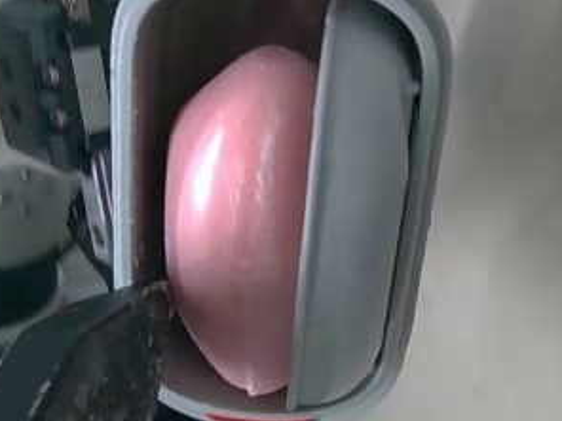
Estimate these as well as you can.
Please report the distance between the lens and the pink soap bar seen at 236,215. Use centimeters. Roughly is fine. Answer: Approx. 9 cm.
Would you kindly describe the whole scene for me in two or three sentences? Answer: A grey container with rounded corners sits on a pale surface, holding a smooth, shiny pink object beside a curved grey piece. Dark mechanical parts are visible along the left side, with a blurry black part reaching in from the lower left. A bit of red shows at the bottom edge of the container.
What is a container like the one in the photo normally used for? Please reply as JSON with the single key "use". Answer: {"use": "holding or storing items"}
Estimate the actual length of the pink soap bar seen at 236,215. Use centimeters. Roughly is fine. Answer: Approx. 4 cm.
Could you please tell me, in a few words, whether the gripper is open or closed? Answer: Can't tell from this view
